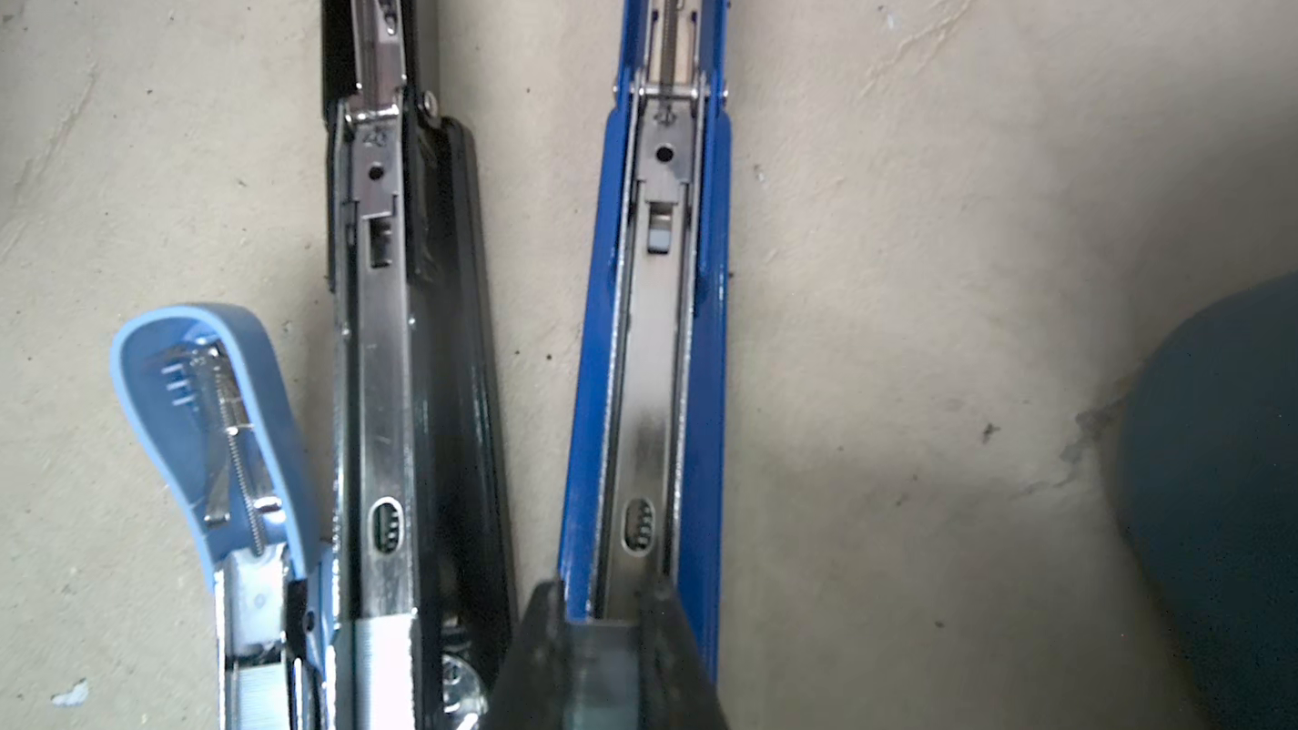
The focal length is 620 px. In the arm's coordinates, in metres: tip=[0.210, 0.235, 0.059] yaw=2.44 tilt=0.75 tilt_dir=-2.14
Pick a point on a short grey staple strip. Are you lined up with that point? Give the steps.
Short grey staple strip: pixel (600, 724)
Where the gripper would land if lowered vertically: (594, 626)
Offset right in the picture ≈ 0.002 m
Offset up in the picture ≈ -0.009 m
Picture right, in the arm's axes = (cos(yaw), sin(yaw)) = (cos(2.44), sin(2.44)) = (-0.764, 0.645)
Picture up, in the arm's axes = (-sin(yaw), cos(yaw)) = (-0.645, -0.764)
Move = offset right * picture right + offset up * picture up = 0.002 * (-0.764, 0.645) + (-0.009) * (-0.645, -0.764) = (0.004, 0.008) m
New position = tip + move = (0.210, 0.235) + (0.004, 0.008) = (0.214, 0.243) m
Distance to move = sqrt(0.004^2 + 0.008^2) = 0.009 m
Lined up (within 0.02 m)? 0.009 < 0.02, so yes
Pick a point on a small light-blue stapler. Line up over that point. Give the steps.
Small light-blue stapler: pixel (211, 399)
Where the gripper would land if lowered vertically: (594, 626)
Offset right in the picture ≈ -0.087 m
Offset up in the picture ≈ 0.035 m
Picture right, in the arm's axes = (cos(yaw), sin(yaw)) = (cos(2.44), sin(2.44)) = (-0.764, 0.645)
Picture up, in the arm's axes = (-sin(yaw), cos(yaw)) = (-0.645, -0.764)
Move = offset right * picture right + offset up * picture up = -0.087 * (-0.764, 0.645) + 0.035 * (-0.645, -0.764) = (0.044, -0.083) m
New position = tip + move = (0.210, 0.235) + (0.044, -0.083) = (0.254, 0.152) m
Distance to move = sqrt(0.044^2 + (-0.083)^2) = 0.094 m
Lined up before the move (within 0.02 m)? 0.094 >= 0.02, so no
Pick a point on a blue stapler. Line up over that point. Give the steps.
Blue stapler: pixel (712, 303)
Where the gripper would land if lowered vertically: (594, 626)
Offset right in the picture ≈ 0.022 m
Offset up in the picture ≈ 0.053 m
Picture right, in the arm's axes = (cos(yaw), sin(yaw)) = (cos(2.44), sin(2.44)) = (-0.764, 0.645)
Picture up, in the arm's axes = (-sin(yaw), cos(yaw)) = (-0.645, -0.764)
Move = offset right * picture right + offset up * picture up = 0.022 * (-0.764, 0.645) + 0.053 * (-0.645, -0.764) = (-0.051, -0.026) m
New position = tip + move = (0.210, 0.235) + (-0.051, -0.026) = (0.159, 0.209) m
Distance to move = sqrt((-0.051)^2 + (-0.026)^2) = 0.057 m
Lined up before the move (within 0.02 m)? 0.057 >= 0.02, so no
